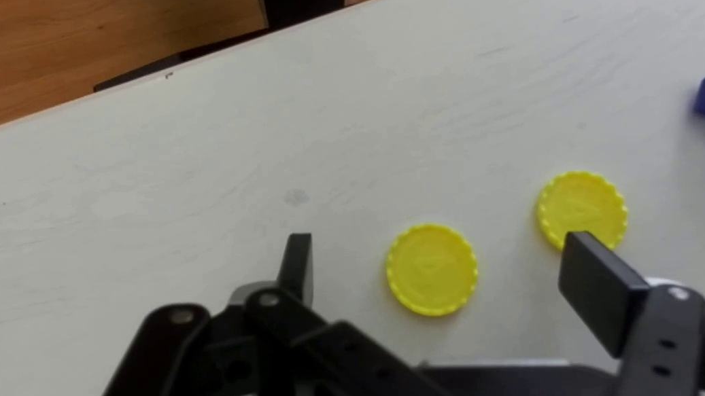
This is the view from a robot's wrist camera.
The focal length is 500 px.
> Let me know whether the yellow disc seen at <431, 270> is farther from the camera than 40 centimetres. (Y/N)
N
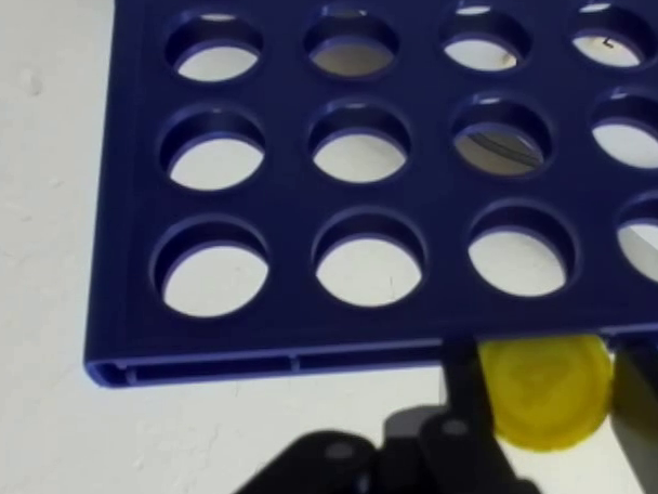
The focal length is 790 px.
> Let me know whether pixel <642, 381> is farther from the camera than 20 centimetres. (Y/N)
N
